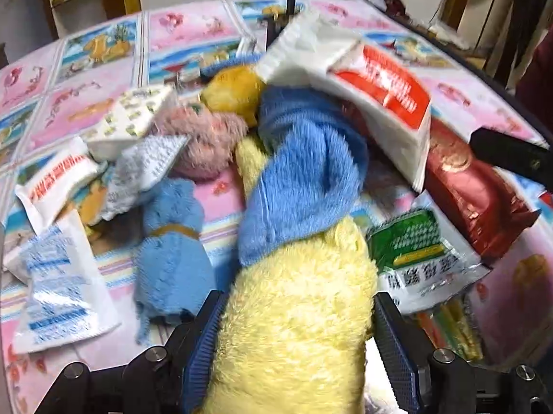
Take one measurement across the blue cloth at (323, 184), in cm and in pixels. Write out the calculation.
True size ≈ 5.0 cm
Edge pixels: (260, 174), (360, 191)
Size in pixels = √((360 - 260)² + (191 - 174)²) = 101 px
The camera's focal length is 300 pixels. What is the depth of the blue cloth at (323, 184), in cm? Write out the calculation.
Depth = focal length × true size / size in pixels = 300 × 5.0 / 101 = 14.9 cm
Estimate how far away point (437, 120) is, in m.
0.21
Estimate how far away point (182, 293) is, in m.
0.12
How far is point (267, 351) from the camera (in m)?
0.09
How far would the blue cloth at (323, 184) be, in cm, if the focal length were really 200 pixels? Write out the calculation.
Depth = focal length × true size / size in pixels = 200 × 5.0 / 101 = 9.9 cm
